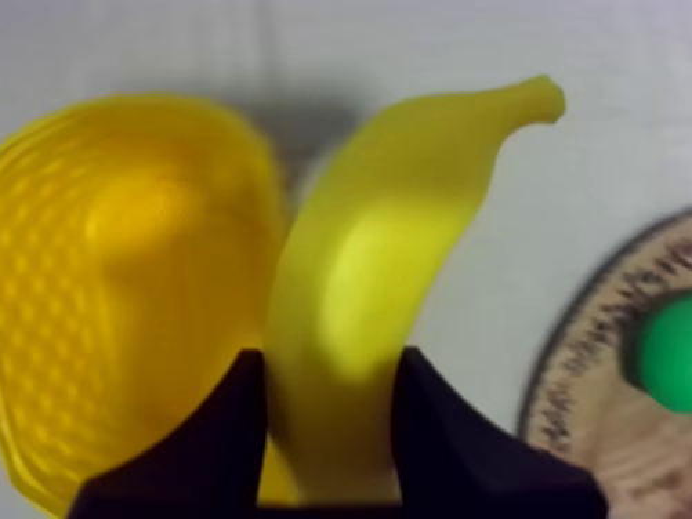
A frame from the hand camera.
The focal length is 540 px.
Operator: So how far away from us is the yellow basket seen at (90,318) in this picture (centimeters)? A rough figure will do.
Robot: 32cm.
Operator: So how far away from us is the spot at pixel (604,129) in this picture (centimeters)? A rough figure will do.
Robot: 31cm.
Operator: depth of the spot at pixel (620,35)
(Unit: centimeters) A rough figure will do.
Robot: 31cm.
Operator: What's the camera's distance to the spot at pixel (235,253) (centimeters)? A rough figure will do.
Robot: 32cm.
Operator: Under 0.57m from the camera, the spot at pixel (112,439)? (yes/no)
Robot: Yes.
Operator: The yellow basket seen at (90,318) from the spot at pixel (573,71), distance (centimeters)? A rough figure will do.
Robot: 36cm.
